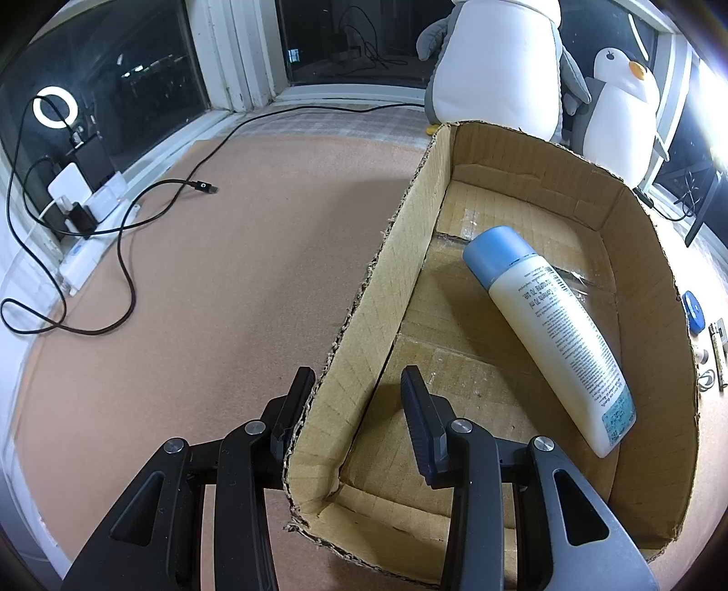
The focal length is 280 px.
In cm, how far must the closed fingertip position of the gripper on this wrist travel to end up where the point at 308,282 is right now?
7.1

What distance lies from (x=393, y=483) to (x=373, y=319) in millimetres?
74

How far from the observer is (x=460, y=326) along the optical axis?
0.475ft

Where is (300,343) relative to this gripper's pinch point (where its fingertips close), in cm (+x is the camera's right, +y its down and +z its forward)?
(-3.2, -1.2, 2.1)

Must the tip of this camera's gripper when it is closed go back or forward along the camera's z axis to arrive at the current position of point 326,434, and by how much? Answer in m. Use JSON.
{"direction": "back", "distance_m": 0.048}

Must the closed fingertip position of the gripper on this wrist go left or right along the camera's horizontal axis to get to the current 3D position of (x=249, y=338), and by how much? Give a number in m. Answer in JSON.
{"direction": "left", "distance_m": 0.064}

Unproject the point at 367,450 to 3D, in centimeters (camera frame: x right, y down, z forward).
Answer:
(0.4, 6.6, 11.3)

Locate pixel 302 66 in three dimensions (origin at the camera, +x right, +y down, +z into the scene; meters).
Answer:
(-0.106, -0.441, 0.376)

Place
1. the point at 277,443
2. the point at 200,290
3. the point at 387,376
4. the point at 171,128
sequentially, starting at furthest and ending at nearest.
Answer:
the point at 171,128, the point at 200,290, the point at 387,376, the point at 277,443

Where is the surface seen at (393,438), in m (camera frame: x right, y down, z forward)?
(0.016, 0.061, 0.115)

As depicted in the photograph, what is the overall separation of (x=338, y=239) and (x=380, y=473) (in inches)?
5.84

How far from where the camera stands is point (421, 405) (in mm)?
90

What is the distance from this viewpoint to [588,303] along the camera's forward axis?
0.146 meters

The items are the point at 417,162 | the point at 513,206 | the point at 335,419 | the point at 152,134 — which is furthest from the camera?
the point at 152,134

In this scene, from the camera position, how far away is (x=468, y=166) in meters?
0.210

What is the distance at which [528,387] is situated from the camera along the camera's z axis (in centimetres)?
12.2

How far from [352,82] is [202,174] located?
0.316 metres

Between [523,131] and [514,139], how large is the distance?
0.334ft

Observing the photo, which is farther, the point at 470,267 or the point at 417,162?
the point at 417,162

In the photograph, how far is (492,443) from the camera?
0.067 meters

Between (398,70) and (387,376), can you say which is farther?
(398,70)

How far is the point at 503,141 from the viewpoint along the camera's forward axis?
177 mm

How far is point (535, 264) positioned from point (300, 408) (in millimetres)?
134

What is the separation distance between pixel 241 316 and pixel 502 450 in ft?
0.504

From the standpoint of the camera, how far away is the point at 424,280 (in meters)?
0.163

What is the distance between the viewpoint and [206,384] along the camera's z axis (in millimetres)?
139
